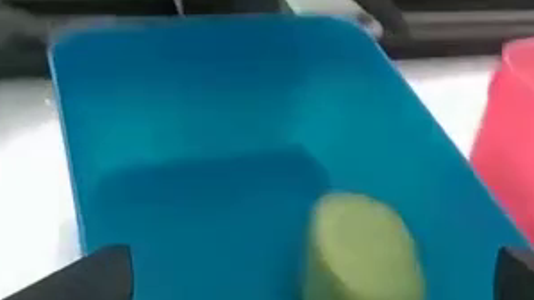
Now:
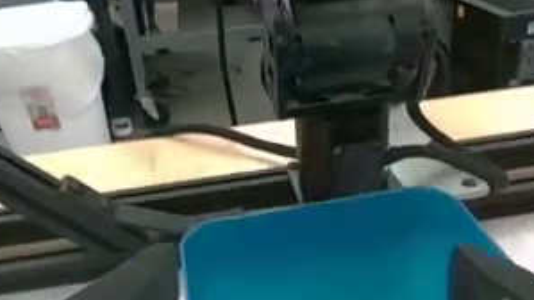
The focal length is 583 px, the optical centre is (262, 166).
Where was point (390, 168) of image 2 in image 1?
out of view
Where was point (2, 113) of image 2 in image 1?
out of view
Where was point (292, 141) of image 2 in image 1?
out of view
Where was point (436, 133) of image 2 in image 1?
out of view
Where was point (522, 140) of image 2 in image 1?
out of view
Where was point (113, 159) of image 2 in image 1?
out of view
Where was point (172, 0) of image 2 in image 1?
out of view
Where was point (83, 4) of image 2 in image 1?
out of view
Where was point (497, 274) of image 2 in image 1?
on the gripper
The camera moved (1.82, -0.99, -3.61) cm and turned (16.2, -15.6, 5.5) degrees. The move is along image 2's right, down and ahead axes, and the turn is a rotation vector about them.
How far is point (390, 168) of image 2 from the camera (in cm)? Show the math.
In image 1: out of view, so can't triangulate
Estimated depth ~ 35.8 cm
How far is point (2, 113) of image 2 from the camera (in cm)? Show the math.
In image 1: out of view, so can't triangulate
Estimated depth ~ 203.8 cm
